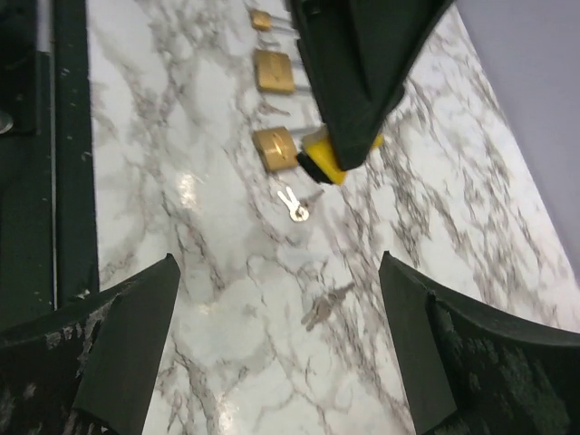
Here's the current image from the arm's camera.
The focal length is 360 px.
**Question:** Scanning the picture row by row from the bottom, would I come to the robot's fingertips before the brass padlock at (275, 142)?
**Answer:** Yes.

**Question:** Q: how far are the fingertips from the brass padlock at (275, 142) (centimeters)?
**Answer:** The Euclidean distance from the gripper fingertips to the brass padlock at (275, 142) is 32.0 centimeters.

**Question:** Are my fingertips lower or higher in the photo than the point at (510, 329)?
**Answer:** In the photo, the fingertips appear higher than the point at (510, 329).

